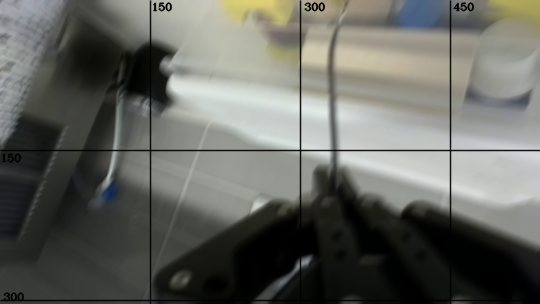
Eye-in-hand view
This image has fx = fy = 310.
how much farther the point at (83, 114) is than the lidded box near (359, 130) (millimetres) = 352
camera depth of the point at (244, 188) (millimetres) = 516
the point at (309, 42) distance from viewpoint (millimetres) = 275
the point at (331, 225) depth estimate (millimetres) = 103
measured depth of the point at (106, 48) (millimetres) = 605
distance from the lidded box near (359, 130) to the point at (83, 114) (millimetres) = 558
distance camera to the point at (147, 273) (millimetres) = 553
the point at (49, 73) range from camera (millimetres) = 524
